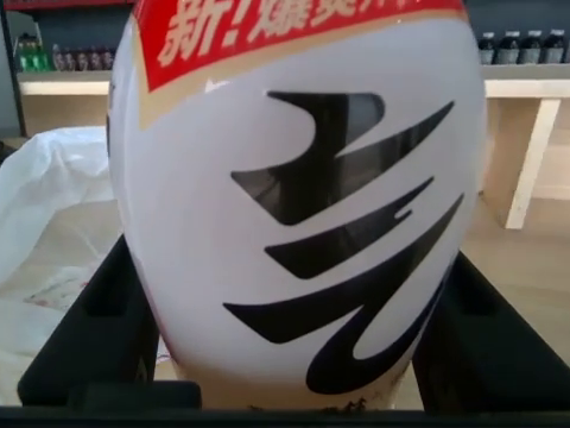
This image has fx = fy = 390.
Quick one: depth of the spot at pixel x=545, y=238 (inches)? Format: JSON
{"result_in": 18.4}
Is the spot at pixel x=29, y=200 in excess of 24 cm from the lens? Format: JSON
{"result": true}
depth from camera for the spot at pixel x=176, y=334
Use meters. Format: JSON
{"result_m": 0.077}
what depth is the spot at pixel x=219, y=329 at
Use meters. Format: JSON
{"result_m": 0.071}
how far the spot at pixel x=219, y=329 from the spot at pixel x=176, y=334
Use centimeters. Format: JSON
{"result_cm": 1.2}
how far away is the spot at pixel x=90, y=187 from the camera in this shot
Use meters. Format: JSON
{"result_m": 0.466}
